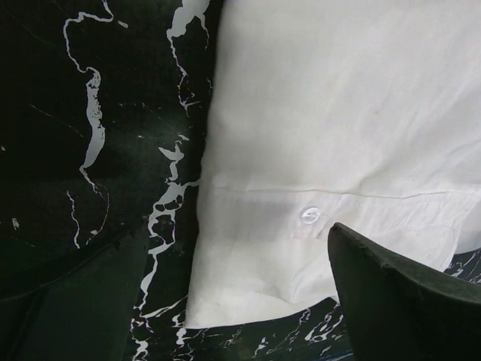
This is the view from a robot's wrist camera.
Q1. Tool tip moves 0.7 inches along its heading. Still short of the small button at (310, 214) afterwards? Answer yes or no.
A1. yes

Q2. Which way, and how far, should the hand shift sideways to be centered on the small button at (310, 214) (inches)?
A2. 1.7 inches to the right

